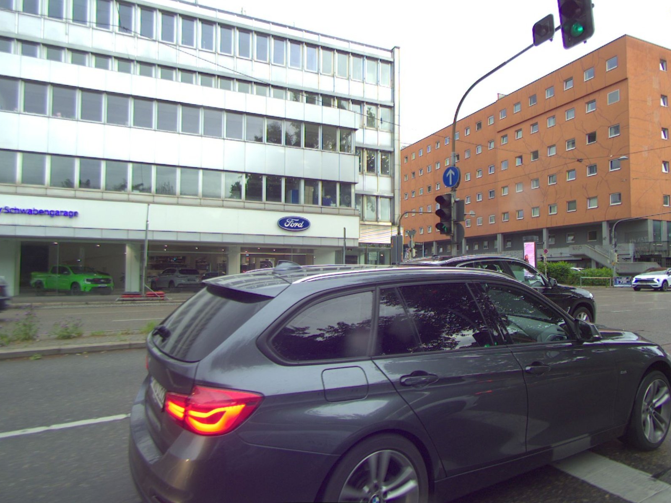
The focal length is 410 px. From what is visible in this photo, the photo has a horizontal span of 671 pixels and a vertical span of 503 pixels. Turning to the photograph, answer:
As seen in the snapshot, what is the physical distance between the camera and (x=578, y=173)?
177 ft

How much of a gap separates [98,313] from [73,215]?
11.3 metres

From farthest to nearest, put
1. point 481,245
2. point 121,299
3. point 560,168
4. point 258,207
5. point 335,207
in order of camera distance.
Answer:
point 481,245 → point 560,168 → point 335,207 → point 258,207 → point 121,299

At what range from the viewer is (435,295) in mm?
2506

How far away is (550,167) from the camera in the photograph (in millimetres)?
57731

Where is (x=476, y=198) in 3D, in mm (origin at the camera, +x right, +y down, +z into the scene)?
(23953, -8550, 70756)

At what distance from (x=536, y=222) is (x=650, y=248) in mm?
14971

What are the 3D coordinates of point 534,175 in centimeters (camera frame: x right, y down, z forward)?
(2873, -1046, 6028)

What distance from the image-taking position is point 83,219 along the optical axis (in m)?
21.1

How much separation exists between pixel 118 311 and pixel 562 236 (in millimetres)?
60750

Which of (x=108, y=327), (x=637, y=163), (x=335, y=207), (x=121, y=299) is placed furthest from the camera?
(x=637, y=163)

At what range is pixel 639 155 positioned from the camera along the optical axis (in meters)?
49.7

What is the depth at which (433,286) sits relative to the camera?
2.51 metres

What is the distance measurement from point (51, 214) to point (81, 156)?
4.48 metres

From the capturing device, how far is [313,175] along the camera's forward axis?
2632 centimetres

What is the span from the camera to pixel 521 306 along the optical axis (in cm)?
289

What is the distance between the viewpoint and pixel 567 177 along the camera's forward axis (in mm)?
55445

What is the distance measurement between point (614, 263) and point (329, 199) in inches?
1470

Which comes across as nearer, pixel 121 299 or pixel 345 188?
pixel 121 299

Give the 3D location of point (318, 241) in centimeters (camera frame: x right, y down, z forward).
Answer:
(-109, -63, 2638)

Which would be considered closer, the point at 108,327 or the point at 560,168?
the point at 108,327

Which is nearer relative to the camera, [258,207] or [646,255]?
[258,207]

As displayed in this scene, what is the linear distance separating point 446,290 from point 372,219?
29928mm
